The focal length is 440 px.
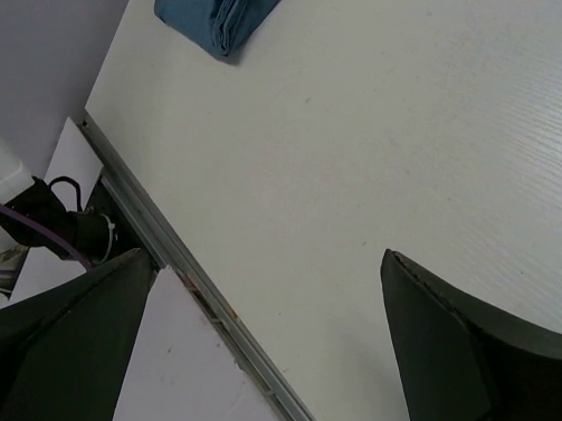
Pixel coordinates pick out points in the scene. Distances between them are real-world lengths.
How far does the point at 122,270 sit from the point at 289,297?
261 millimetres

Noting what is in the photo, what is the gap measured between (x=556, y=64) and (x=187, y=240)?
0.373 m

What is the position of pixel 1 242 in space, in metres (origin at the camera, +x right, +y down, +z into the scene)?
(-0.517, 0.060, 0.806)

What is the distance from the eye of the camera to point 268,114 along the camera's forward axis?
0.426m

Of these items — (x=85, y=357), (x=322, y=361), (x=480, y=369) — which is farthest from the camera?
(x=322, y=361)

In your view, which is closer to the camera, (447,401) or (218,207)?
(447,401)

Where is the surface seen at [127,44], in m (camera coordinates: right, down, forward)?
(-0.234, -0.254, 0.666)

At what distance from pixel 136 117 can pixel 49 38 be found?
0.233 meters

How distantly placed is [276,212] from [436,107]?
6.46 inches

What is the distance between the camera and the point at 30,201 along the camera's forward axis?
0.478 meters

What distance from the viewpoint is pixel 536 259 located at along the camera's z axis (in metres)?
0.251

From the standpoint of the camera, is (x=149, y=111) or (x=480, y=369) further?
(x=149, y=111)

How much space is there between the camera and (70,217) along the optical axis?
1.726ft

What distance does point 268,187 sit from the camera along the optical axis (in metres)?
0.411

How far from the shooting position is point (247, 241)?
0.420 metres

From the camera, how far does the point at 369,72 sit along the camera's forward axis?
35.2 centimetres

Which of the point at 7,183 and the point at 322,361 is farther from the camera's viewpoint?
the point at 7,183

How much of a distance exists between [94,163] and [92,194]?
4.8cm

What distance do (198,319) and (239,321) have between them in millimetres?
58

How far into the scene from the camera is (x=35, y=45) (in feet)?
2.242

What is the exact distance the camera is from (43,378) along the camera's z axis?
0.084 meters

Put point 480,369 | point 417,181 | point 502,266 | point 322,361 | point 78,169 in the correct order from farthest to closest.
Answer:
point 78,169, point 322,361, point 417,181, point 502,266, point 480,369

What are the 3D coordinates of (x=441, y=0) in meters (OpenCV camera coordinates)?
(0.118, -0.154, 0.317)
